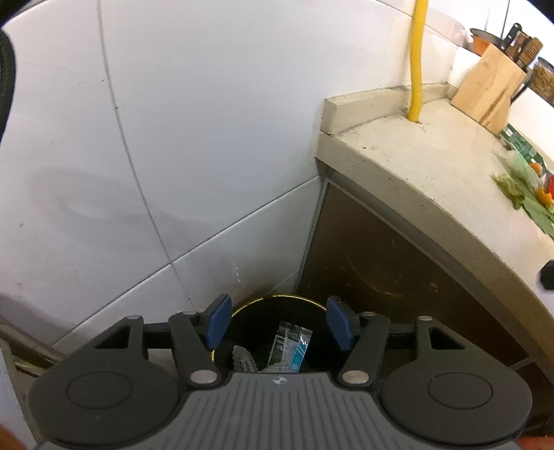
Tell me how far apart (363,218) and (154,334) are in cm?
28.5

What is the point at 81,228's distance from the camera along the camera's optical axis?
13.8cm

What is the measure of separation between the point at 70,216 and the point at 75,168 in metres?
0.033

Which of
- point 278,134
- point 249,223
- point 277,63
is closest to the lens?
point 277,63

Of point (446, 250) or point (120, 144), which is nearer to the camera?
point (120, 144)

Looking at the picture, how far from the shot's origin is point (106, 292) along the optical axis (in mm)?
187

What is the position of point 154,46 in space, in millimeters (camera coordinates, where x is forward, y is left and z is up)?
(102, 70, 106)

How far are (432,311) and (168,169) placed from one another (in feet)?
1.129

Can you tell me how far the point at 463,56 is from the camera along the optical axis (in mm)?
425

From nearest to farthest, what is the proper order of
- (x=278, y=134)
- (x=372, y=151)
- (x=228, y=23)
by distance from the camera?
(x=228, y=23) → (x=278, y=134) → (x=372, y=151)

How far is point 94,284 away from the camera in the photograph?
0.562 ft

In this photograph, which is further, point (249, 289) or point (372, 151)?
point (249, 289)

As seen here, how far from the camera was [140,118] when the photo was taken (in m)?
0.127

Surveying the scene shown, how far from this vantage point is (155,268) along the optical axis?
220 mm

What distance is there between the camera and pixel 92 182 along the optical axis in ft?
0.419

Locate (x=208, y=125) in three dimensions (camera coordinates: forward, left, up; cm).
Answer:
(16.9, 5.1, 8.1)

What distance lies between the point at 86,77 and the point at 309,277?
18.39 inches

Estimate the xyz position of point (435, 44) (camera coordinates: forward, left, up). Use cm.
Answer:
(32.8, -30.3, 37.9)

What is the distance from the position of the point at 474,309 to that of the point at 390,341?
0.242m

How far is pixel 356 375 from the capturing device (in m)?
0.061

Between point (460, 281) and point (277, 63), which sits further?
point (460, 281)

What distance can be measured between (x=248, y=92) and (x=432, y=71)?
1.578 feet

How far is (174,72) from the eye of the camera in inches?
4.81
